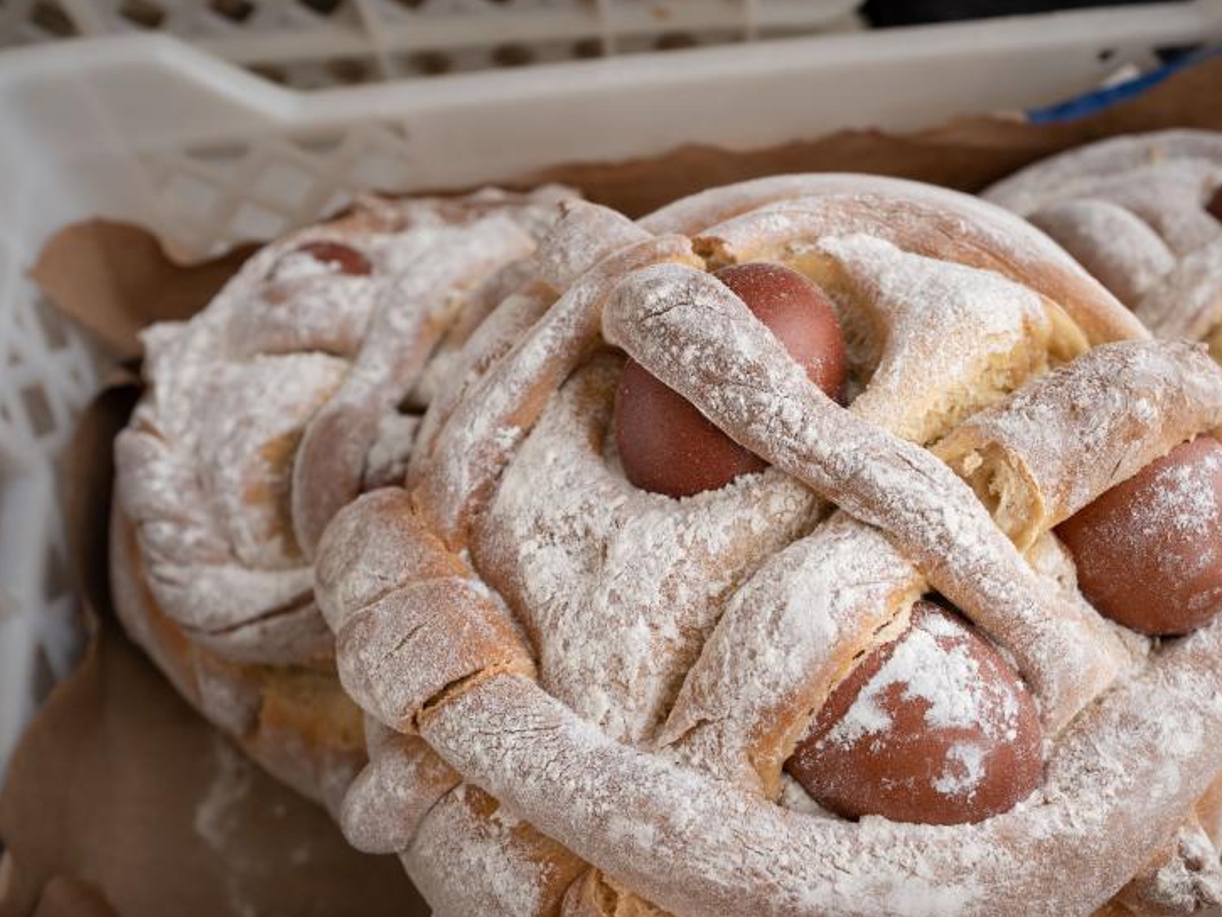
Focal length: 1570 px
0.7 in of clearance, enough for the red-brown egg at 924,729? -> nope
How far does the red-brown egg at 924,729 lie from the point of view of this shot, in inches? Number only. -> 12.6
